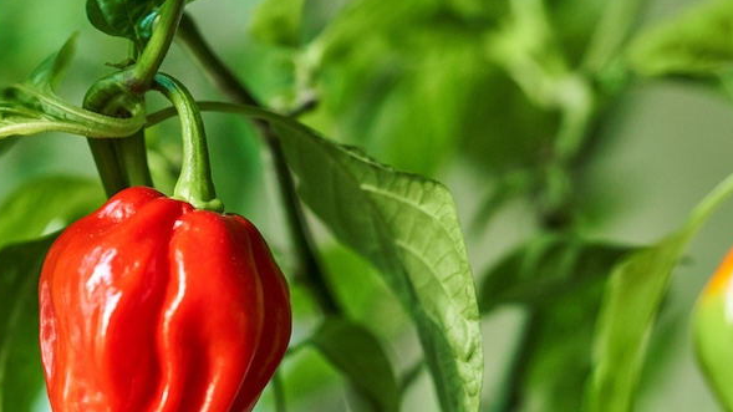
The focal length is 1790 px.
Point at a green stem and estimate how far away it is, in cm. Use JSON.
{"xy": [191, 146], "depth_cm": 29.4}
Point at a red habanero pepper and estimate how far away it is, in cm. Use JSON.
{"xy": [157, 340], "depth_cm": 29.1}
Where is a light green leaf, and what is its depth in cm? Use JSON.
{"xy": [407, 270], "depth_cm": 29.4}
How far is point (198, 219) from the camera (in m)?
0.288
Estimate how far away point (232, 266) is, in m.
0.287
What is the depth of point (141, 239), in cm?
28.6
